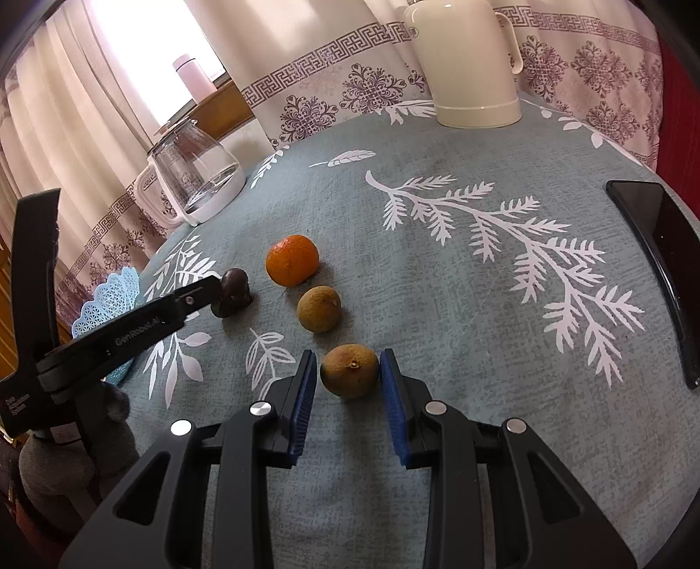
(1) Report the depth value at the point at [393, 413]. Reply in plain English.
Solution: 0.083 metres, roughly.
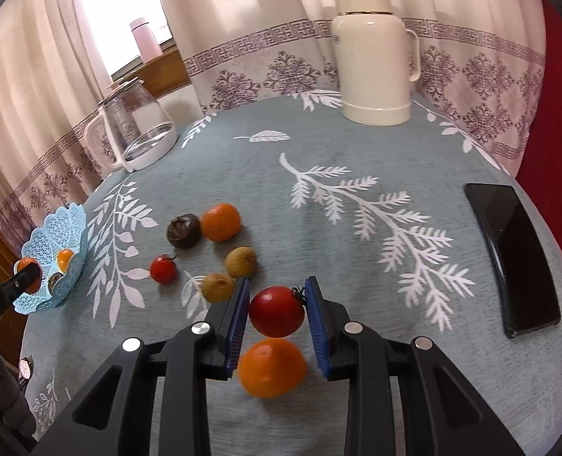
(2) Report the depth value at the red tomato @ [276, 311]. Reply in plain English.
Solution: 0.114 metres, roughly.
